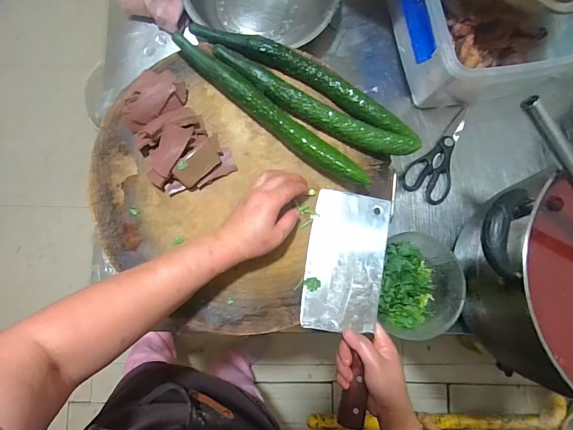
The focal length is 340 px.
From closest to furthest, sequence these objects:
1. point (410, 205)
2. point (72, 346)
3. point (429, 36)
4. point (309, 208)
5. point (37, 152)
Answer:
point (72, 346)
point (309, 208)
point (429, 36)
point (410, 205)
point (37, 152)

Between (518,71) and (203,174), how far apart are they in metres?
0.432

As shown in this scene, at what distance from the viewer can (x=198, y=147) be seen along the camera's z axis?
440mm

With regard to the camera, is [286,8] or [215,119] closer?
[215,119]

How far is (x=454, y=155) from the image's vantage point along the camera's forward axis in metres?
0.635

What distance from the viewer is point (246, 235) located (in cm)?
38.7

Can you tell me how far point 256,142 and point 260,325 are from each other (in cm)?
25.3

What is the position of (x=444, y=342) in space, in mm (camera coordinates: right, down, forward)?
(597, 491, 1340)

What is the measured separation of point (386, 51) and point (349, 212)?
349 millimetres

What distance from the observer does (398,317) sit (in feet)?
1.718

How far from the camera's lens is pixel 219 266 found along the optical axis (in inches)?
14.71

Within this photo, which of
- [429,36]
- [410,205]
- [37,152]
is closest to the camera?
[429,36]

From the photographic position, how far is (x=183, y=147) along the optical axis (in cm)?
43.3

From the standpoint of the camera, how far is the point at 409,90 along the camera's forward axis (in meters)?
0.639

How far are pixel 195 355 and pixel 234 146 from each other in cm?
101.7

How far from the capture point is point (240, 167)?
0.478 m

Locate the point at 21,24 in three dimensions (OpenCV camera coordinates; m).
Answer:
(-1.090, -0.781, 1.329)

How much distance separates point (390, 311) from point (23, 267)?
1.315 m

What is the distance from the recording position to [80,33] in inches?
57.88

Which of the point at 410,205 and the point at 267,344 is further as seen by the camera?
the point at 267,344

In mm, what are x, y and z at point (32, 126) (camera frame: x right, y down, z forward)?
(-1135, -395, 1425)

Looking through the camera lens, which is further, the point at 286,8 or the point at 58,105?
the point at 58,105

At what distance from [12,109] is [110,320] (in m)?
1.563
